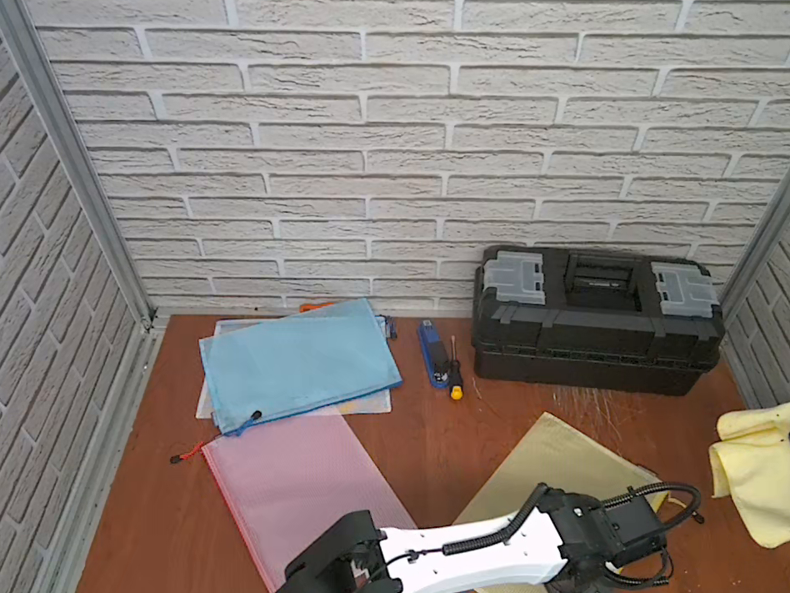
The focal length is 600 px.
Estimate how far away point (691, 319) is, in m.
0.983
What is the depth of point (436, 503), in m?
0.973
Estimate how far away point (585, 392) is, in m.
1.108
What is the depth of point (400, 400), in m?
1.099
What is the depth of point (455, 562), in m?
0.523
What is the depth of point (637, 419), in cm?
107.9
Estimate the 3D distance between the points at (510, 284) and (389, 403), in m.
0.297
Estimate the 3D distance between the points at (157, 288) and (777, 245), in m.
1.184
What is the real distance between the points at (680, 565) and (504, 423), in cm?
35.1
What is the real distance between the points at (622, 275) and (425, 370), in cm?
38.8
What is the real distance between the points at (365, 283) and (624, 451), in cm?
58.4
